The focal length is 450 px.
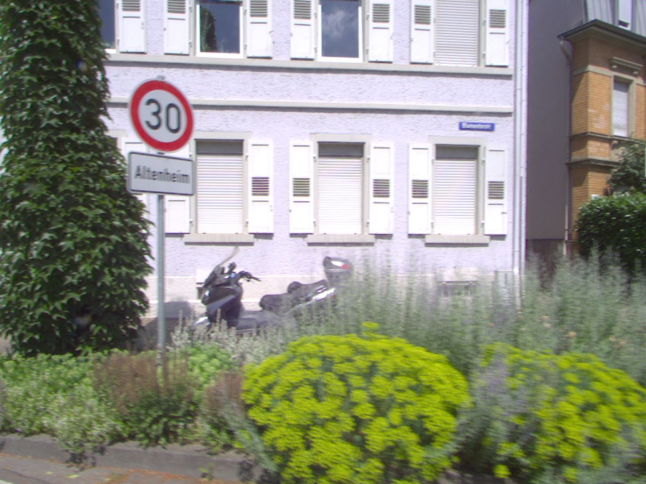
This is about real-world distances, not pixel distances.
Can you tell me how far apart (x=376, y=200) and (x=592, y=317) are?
19.4 feet

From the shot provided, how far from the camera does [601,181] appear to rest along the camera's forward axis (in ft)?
47.8

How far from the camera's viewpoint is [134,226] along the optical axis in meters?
4.58

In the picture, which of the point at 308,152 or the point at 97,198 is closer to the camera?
the point at 97,198

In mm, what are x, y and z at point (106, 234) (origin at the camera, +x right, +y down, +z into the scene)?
(-2049, -72, 4210)

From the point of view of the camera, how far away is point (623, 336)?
443 cm

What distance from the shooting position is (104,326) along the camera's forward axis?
4.24 m

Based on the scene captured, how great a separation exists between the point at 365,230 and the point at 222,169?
3278 millimetres

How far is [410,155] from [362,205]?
1.44m

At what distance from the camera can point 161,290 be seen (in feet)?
30.0

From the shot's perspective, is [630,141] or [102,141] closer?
[102,141]

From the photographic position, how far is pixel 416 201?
9749 mm

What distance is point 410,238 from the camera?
978cm

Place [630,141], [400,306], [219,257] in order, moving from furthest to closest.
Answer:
1. [630,141]
2. [219,257]
3. [400,306]

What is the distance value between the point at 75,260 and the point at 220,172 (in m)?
5.66

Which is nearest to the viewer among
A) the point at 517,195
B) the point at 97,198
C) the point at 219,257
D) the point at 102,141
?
the point at 97,198

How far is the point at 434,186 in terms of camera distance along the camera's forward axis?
9.86 metres

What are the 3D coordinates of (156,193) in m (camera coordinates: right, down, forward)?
(-1.39, -0.39, 3.73)

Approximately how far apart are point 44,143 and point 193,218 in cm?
515

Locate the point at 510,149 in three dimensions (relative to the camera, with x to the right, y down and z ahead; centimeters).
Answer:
(409, -194, 1003)

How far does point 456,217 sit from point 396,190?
5.00 ft

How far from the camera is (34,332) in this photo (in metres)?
3.99
